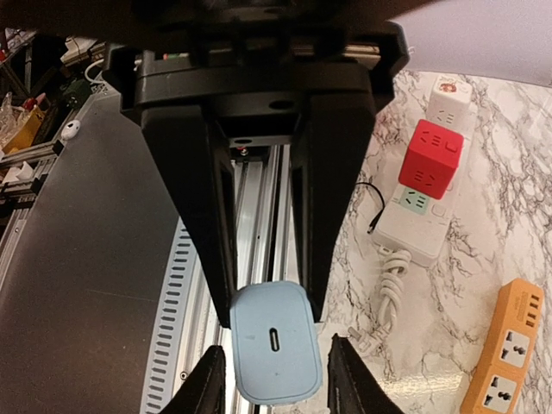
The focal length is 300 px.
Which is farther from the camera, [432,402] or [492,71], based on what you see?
[492,71]

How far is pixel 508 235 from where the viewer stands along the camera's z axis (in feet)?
0.983

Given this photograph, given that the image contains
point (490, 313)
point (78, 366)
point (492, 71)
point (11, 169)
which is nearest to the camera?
point (490, 313)

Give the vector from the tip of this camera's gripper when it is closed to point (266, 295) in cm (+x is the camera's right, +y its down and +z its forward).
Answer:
(-0.2, -2.1, 0.6)

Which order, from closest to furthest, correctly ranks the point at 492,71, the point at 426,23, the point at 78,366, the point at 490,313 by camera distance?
the point at 490,313 < the point at 78,366 < the point at 426,23 < the point at 492,71

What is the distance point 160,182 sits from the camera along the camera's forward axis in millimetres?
446

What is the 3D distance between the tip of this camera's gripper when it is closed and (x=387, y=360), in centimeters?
23.1

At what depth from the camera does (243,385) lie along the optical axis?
0.080 meters

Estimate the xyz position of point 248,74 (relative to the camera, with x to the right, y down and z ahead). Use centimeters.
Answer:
(-0.5, -3.6, 7.6)

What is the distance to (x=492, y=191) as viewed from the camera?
0.337 metres

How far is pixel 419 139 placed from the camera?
0.962 feet

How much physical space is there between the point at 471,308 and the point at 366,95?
311 millimetres

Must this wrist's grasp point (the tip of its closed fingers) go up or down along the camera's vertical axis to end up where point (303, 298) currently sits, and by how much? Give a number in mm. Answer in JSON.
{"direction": "up", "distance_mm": 20}

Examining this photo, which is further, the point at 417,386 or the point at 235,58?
the point at 417,386

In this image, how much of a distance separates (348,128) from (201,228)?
0.052 metres

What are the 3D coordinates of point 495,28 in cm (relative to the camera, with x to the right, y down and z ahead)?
(49.9, -38.7, 44.2)

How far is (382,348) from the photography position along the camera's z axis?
268 mm

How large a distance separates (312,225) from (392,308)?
232 mm

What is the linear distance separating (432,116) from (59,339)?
0.624m

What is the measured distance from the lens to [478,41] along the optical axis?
1.577ft

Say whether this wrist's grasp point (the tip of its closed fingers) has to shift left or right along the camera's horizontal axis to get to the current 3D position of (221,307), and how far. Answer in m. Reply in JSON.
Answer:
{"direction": "left", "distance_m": 0.018}

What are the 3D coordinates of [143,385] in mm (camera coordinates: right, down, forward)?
(-145, 209, 281)

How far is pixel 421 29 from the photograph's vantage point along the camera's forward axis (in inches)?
19.40

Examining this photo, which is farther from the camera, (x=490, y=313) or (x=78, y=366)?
(x=78, y=366)

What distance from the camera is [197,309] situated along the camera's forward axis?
324 millimetres

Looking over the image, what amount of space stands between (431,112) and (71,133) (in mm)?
717

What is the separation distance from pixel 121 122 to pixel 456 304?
0.665m
